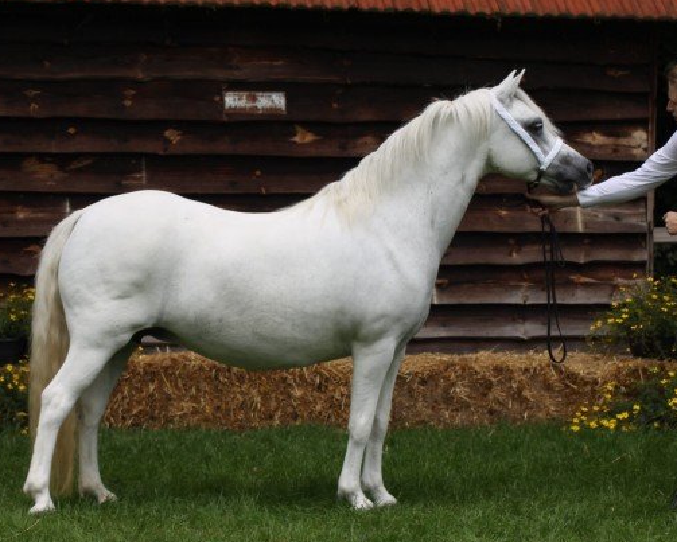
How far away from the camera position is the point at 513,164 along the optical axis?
457 inches

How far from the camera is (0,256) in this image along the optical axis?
16.6m

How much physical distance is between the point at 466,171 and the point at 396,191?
1.19ft

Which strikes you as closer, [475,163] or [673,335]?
[475,163]

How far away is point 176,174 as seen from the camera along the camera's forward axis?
671 inches

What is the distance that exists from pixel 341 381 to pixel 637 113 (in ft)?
11.9

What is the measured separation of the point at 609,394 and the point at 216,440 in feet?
9.24

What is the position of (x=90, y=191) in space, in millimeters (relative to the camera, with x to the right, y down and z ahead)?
(-1690, -542, 16735)

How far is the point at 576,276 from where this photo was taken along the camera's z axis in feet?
60.8

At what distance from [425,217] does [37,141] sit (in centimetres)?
556

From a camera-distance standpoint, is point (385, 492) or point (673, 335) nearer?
point (385, 492)

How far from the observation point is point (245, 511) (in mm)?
11174

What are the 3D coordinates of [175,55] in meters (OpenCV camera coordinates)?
(-1.12, -1.48, 16.85)

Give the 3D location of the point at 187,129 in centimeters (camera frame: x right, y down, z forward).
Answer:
(-105, -98, 1704)

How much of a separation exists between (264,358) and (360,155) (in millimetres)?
6267

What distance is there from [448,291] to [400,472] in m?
4.99

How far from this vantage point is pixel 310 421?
1626cm

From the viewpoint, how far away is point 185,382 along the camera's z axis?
16.1m

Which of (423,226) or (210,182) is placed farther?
(210,182)

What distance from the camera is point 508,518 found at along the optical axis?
11130 millimetres

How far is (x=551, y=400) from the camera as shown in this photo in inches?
657
